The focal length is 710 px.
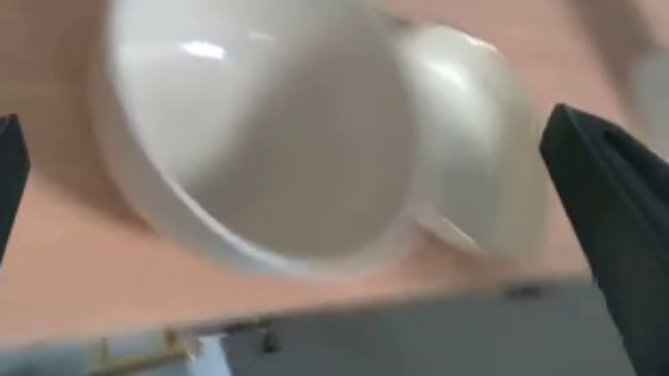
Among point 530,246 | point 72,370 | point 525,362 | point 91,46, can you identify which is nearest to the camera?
point 91,46

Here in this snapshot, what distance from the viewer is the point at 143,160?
0.678 feet

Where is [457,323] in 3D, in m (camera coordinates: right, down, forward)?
(0.123, 0.139, 0.751)

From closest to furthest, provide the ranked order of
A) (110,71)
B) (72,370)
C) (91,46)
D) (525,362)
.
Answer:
(110,71) < (91,46) < (525,362) < (72,370)

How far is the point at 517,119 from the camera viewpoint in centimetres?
46.3

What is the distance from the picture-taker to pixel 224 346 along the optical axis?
40.88 inches

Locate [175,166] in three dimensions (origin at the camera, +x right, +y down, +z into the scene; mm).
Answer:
(-65, -9, 277)

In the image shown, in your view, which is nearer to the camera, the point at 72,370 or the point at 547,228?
the point at 547,228

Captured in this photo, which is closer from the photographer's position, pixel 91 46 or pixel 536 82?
pixel 91 46

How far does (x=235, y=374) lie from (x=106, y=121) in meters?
0.864

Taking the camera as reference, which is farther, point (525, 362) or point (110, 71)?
point (525, 362)

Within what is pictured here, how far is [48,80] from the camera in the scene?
25.1 centimetres

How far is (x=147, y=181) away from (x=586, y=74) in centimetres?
47.8

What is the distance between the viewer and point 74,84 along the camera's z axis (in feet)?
0.847

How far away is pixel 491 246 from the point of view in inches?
16.32

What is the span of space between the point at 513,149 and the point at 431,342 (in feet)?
1.188

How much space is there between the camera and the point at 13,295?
21.7 cm

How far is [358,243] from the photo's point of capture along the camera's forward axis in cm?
27.0

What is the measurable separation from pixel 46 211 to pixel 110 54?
0.215 feet

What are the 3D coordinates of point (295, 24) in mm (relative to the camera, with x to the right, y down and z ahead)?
(-17, -71, 301)

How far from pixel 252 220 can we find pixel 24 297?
3.88 inches

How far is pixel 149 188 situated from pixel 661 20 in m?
0.726

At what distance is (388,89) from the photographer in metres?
0.306
